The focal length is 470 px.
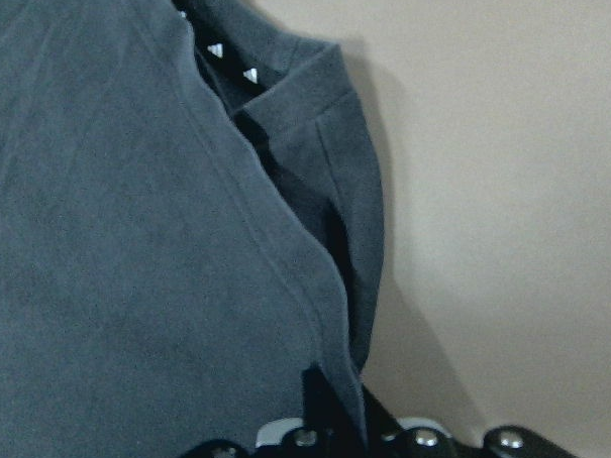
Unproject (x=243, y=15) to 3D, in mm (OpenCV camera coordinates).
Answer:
(-24, -84, 183)

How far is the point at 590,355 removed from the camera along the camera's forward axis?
13.6 cm

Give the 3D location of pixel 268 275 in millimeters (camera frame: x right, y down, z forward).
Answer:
(-14, 17, 173)

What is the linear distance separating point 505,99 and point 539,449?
102mm

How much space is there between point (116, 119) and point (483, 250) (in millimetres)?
157

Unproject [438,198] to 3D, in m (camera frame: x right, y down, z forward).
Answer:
(0.044, -0.010, 0.154)

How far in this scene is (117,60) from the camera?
20.2 cm

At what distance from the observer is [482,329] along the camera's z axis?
14.8 cm

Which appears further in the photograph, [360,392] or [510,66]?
[510,66]

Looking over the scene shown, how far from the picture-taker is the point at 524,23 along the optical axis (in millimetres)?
149

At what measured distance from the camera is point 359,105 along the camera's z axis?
16.3cm

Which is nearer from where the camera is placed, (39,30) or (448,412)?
(448,412)

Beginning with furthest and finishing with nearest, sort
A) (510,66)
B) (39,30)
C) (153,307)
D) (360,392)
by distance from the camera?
1. (39,30)
2. (153,307)
3. (510,66)
4. (360,392)

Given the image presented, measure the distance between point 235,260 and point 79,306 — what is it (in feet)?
0.257

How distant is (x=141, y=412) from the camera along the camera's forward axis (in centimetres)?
18.9

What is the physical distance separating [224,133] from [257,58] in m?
0.033

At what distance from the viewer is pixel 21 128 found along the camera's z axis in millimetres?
218

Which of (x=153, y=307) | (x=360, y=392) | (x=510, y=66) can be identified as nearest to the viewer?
(x=360, y=392)

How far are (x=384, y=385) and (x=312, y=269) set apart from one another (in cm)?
4.6

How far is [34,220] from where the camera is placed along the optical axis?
0.212 metres

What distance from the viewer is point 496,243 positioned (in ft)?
0.481

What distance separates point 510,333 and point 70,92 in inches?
8.08
